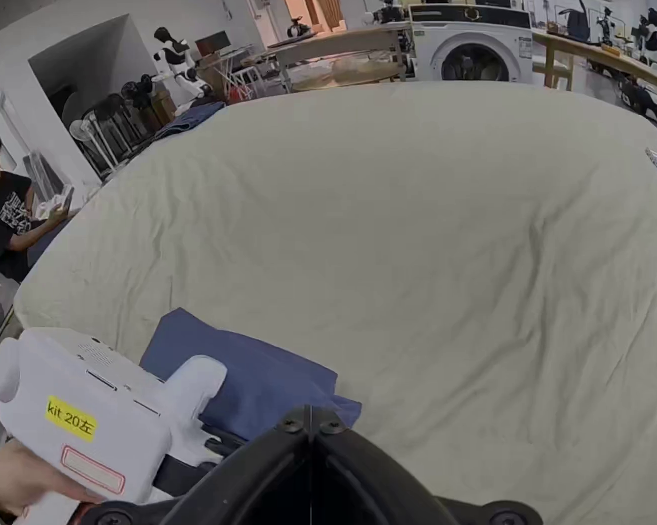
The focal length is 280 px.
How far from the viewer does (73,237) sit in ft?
2.038

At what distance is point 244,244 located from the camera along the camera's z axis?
1.348 ft

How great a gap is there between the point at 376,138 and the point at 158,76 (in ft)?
13.332

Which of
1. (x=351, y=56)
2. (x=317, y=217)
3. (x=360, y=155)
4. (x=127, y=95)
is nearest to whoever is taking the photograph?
(x=317, y=217)

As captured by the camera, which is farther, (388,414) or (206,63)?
(206,63)

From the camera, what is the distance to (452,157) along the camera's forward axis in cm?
45.4

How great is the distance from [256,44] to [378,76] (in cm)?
502.8

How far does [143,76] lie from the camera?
10.521 ft

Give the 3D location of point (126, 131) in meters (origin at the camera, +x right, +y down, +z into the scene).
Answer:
(-3.367, -2.309, 3.718)

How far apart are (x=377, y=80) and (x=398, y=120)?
1.129 metres

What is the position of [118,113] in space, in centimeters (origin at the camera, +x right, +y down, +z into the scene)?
(-333.8, -251.4, 339.1)

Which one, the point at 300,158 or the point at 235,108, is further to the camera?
the point at 235,108

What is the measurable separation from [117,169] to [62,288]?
3999mm

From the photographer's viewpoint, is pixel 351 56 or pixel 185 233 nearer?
pixel 185 233

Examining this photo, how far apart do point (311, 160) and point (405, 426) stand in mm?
485

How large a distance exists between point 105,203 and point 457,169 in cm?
95.5

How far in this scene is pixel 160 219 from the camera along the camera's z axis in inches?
20.62

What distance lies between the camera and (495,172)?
1.325 feet

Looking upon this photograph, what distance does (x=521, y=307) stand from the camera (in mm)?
253

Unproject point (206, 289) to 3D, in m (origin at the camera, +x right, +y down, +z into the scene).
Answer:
(-0.168, 0.036, 0.366)

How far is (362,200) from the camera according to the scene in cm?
41.9

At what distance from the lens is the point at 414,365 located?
0.809 ft

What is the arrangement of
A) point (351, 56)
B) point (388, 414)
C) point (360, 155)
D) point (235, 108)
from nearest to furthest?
point (388, 414) < point (360, 155) < point (235, 108) < point (351, 56)
